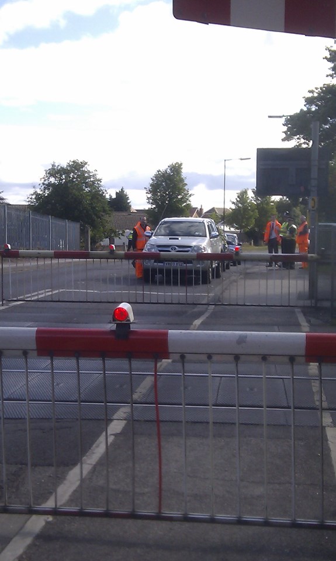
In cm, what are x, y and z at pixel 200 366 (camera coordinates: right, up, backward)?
(34, -90, -770)

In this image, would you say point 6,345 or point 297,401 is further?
point 297,401

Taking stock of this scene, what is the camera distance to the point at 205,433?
551 cm

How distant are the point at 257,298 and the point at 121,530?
9067 millimetres

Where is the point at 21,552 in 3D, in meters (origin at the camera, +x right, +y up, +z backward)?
(-0.73, -1.35, -3.66)

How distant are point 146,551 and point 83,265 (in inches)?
358

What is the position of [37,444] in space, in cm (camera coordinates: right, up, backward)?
(-94, -118, -529)

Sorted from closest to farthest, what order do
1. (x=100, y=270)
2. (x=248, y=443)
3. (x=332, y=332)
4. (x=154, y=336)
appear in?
(x=154, y=336) < (x=248, y=443) < (x=332, y=332) < (x=100, y=270)

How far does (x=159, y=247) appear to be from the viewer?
1784 centimetres

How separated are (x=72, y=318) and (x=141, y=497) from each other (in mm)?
7283

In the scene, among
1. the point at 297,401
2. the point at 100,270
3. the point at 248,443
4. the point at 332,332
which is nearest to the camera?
the point at 248,443

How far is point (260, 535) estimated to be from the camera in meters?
3.85

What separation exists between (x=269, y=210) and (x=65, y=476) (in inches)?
2258

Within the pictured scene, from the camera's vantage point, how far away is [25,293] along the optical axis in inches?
498

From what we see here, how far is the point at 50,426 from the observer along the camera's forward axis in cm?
575

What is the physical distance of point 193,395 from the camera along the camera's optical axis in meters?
6.70

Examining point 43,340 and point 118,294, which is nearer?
point 43,340

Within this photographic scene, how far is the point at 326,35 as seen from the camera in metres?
4.24

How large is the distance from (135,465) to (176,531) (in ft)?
3.05

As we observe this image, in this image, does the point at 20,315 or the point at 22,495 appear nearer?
the point at 22,495

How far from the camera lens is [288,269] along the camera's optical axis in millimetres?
12406

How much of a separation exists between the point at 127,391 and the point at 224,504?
2.56 meters

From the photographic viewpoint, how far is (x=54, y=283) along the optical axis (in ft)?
41.6
